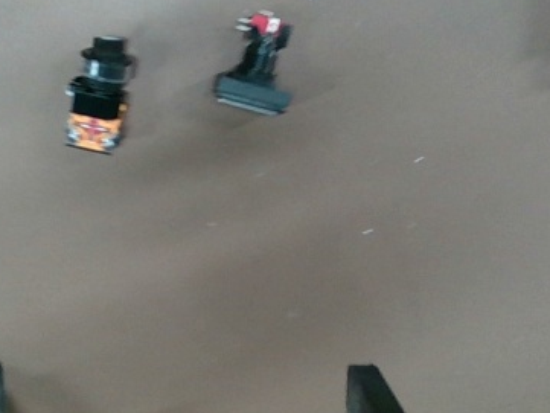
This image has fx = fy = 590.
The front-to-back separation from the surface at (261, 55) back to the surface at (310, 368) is 128 mm.
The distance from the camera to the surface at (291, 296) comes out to 491 mm.
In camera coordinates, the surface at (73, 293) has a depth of 468 mm.
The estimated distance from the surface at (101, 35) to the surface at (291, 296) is 253 mm.
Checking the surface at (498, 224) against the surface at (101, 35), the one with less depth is the surface at (101, 35).
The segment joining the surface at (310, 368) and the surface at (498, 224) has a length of 194 mm.
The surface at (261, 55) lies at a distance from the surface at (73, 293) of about 243 mm.
